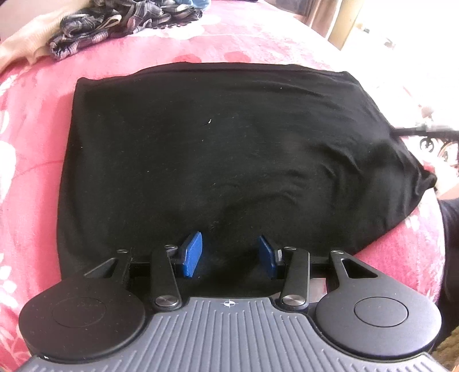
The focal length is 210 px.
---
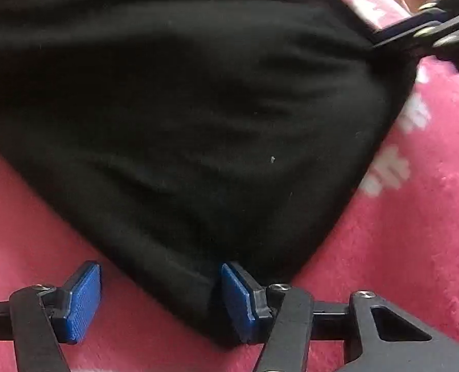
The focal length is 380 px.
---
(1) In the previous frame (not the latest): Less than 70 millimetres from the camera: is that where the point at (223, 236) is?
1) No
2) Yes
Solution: 1
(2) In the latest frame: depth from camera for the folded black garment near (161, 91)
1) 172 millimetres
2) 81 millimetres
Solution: 1
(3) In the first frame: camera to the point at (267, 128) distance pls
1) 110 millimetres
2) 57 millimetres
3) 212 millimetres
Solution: 3
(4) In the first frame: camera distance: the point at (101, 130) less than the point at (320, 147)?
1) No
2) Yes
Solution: 2
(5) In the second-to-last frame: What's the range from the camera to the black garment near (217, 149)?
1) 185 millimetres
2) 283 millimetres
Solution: 1
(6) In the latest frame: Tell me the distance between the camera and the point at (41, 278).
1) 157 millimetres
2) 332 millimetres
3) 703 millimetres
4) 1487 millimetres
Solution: 1
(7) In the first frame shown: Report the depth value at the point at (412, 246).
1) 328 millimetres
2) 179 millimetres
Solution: 2
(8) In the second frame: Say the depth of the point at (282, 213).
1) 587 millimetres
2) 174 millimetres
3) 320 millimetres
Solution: 2
